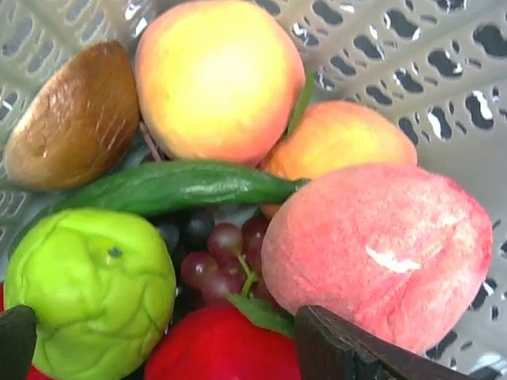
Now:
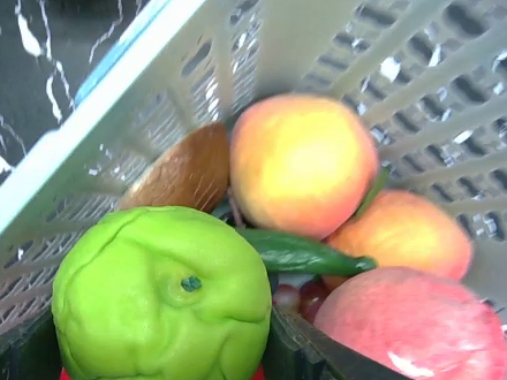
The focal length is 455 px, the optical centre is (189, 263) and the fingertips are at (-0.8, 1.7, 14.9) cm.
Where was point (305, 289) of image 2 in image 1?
[247, 226]
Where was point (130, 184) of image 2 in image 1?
[15, 125]
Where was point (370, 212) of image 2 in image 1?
[301, 127]
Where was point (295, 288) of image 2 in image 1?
[236, 227]
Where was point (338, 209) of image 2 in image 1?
[265, 128]
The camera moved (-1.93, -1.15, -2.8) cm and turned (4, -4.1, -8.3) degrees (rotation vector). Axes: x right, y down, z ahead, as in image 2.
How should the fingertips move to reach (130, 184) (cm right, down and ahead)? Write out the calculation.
Match in image 1: (15, 125)
Lens distortion: small
Without the rotation = (15, 125) rotated by (-4, 4.1, 8.3) degrees = (73, 141)
Disparity in x = 73 − 130 = -57 px
Pixels from centre = 73 − 189 = -116 px
Depth = (focal length × move right − pixels from centre × move ahead) ÷ disparity = (455 × (-1.93) − (-116) × (-2.8)) ÷ (-57) = (-878.15 − 324.8) ÷ (-57) = -1202.95 ÷ (-57) = 21.1 cm
Right of the camera = (x − centre x) × depth ÷ focal length = (130 − 189) × 21.1 ÷ 455 = -2.7 cm
Down from the camera = (y − centre y) × depth ÷ focal length = (184 − 263) × 21.1 ÷ 455 = -3.7 cm
Offset = (right, down, depth) − fingertips = (-2.7, -3.7, 21.1) − (-0.8, 1.7, 14.9) = (-1.9, -5.4, 6.2) cm
Between the fingers? no
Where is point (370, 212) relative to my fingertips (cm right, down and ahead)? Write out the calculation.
Match in image 1: (301, 127)
Lens distortion: small
Without the rotation = (301, 127) rotated by (-4, 4.1, 8.3) degrees = (350, 178)
Disparity in y = 178 − 212 = -34 px
Pixels from centre = 178 − 263 = -85 px
Depth = (focal length × move down − pixels from centre × move ahead) ÷ disparity = (455 × (-1.15) − (-85) × (-2.8)) ÷ (-34) = (-523.25 − 238) ÷ (-34) = -761.25 ÷ (-34) = 22.4 cm
Right of the camera = (x − centre x) × depth ÷ focal length = (370 − 189) × 22.4 ÷ 455 = 8.9 cm
Down from the camera = (y − centre y) × depth ÷ focal length = (212 − 263) × 22.4 ÷ 455 = -2.5 cm
Offset = (right, down, depth) − fingertips = (8.9, -2.5, 22.4) − (-0.8, 1.7, 14.9) = (9.7, -4.2, 7.5) cm
Between the fingers? no
